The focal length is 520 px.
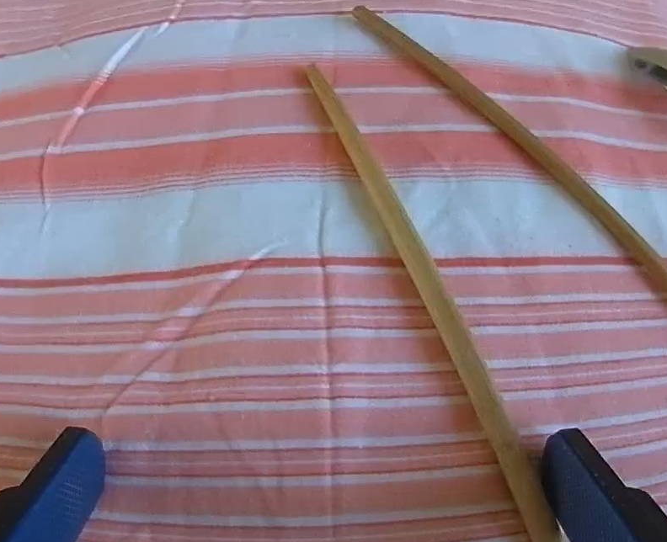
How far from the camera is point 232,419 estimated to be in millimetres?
110

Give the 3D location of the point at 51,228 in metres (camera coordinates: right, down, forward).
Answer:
(-0.080, -0.013, 0.133)

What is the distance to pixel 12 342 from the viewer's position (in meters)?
0.117

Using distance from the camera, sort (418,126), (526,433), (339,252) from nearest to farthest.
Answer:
(526,433), (339,252), (418,126)

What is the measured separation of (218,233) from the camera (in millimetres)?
133

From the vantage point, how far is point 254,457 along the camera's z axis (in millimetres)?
106

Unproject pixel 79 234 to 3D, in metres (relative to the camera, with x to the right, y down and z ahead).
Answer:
(-0.070, -0.011, 0.132)

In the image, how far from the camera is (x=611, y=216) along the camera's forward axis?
13.7 cm

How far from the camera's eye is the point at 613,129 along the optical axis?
0.516 ft

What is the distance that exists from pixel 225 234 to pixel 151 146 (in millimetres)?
41

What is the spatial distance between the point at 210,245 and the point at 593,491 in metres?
0.106

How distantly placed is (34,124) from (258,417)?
0.126 metres

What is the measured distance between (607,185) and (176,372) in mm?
135

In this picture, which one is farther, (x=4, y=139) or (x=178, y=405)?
(x=4, y=139)

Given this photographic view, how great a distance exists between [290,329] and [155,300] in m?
0.035

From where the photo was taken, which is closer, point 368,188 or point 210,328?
point 210,328

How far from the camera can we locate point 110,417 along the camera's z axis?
109 millimetres

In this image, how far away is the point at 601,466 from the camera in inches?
3.43

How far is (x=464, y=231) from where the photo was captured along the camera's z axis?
0.442 feet

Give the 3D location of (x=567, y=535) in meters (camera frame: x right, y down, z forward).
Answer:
(0.049, 0.055, 0.091)

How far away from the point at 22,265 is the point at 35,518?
79 mm

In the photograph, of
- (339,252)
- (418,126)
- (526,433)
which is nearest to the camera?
(526,433)

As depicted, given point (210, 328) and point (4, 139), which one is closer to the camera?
point (210, 328)
